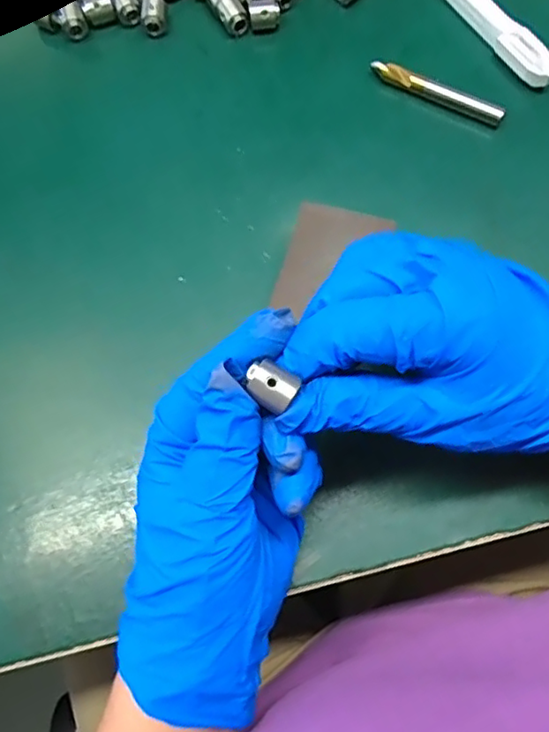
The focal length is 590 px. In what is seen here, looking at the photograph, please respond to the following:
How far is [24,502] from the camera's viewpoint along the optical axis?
285 mm

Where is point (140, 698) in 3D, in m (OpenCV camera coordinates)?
(-0.049, 0.123, 0.218)

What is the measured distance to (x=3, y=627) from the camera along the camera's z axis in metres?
0.27

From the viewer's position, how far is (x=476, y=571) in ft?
1.44

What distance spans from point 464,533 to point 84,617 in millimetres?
179

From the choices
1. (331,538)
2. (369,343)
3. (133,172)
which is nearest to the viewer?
(369,343)

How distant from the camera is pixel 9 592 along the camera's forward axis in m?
0.27

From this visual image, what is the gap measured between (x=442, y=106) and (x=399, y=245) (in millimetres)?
177

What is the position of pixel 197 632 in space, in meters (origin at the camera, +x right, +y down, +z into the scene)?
(-0.028, 0.098, 0.218)

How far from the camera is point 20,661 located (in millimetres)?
265

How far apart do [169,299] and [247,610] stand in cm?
16.5

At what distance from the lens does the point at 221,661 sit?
8.88 inches

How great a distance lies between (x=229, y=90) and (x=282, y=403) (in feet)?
0.78

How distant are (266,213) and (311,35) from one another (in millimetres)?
128

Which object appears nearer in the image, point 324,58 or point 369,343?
point 369,343

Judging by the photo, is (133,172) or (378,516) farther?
(133,172)

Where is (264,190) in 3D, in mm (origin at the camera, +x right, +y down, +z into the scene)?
(-6, -100, 337)

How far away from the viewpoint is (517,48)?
0.34 metres

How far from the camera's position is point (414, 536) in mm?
277

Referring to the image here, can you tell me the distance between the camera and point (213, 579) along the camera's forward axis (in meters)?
0.21

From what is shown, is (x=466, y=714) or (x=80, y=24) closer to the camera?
(x=466, y=714)

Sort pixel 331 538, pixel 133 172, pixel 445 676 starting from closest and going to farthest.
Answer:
1. pixel 445 676
2. pixel 331 538
3. pixel 133 172

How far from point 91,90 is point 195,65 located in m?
0.07
